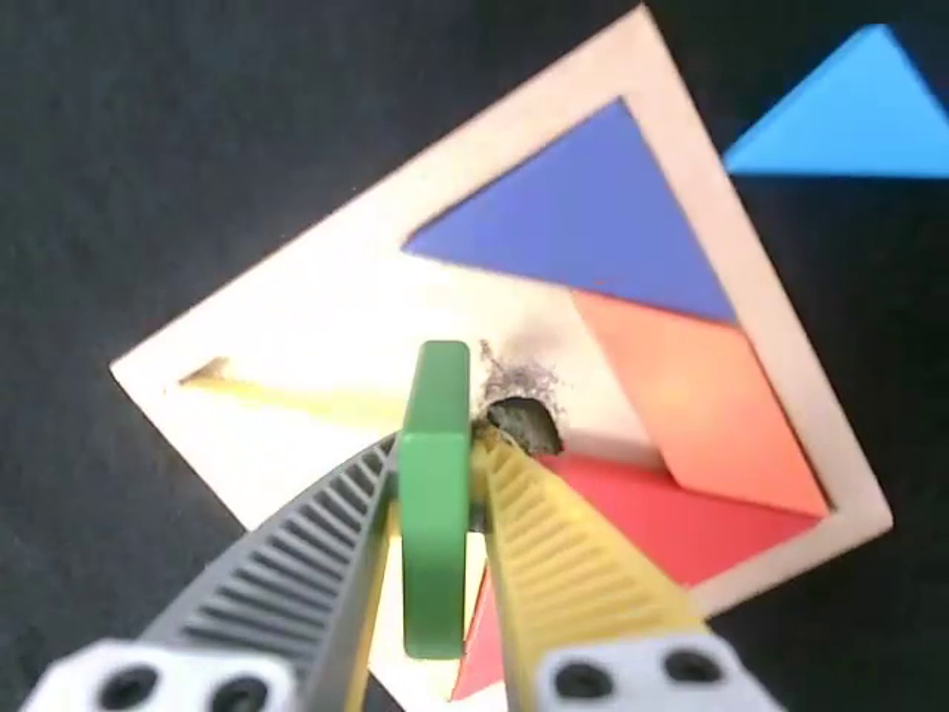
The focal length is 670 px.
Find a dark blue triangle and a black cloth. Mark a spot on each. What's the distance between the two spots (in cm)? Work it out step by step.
Dark blue triangle: at (584, 215), depth ≈ 12.2 cm
Black cloth: at (180, 137), depth ≈ 12.4 cm
Difference in the image plane ≈ 7.5 cm
Depth difference = 12.4 - 12.2 = 0.2 cm
Distance = √(difference in the image plane² + depth difference²) = √(7.5² + 0.2²) = 7.5 cm
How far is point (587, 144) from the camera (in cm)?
11.8
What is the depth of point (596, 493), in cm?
14.0
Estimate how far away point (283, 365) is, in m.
0.137
